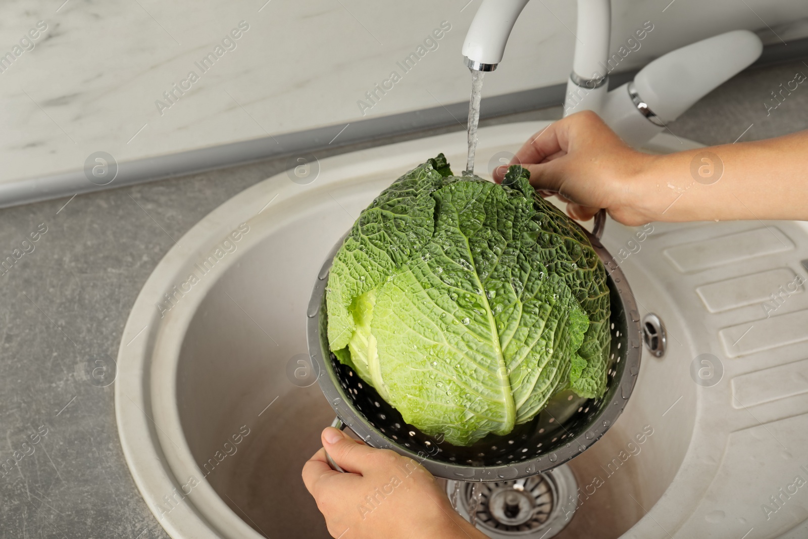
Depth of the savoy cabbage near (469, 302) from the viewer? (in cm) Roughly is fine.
Depth: 56 cm.
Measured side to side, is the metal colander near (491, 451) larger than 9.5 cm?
yes
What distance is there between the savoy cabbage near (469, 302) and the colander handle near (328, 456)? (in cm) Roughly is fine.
About 17 cm, straight-line.
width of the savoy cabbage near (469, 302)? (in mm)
201 mm wide.
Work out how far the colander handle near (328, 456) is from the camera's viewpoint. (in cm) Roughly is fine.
I'd say 63 cm.
